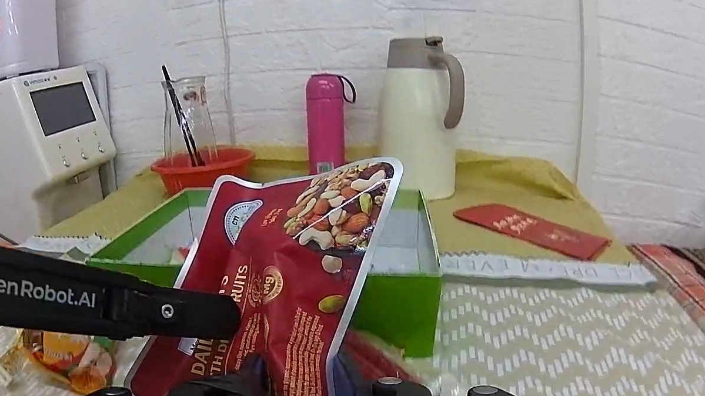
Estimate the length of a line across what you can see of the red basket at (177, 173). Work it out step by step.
True size ≈ 16.2 cm
Edges: (160, 177), (254, 156)
Size in pixels = √((254 − 160)² + (177 − 156)²) = 96 px
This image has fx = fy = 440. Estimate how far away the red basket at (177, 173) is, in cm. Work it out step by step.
Distance = focal length × true size / size in pixels = 440 × 16.2 / 96 = 74.2 cm
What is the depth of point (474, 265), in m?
0.436
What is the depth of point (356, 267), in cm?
14.0
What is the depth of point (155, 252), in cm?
44.8
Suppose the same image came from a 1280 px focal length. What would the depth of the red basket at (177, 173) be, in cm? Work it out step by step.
Distance = focal length × true size / size in pixels = 1280 × 16.2 / 96 = 216.0 cm
